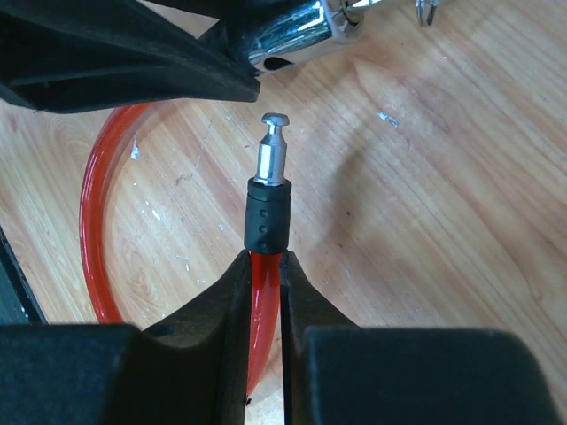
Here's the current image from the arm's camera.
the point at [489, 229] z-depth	13 cm
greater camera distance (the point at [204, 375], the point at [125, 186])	the point at [125, 186]
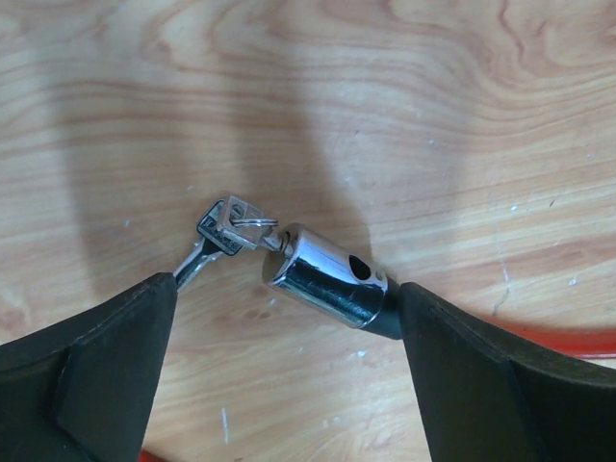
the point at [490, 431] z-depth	8 cm
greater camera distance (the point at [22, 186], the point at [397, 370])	the point at [397, 370]
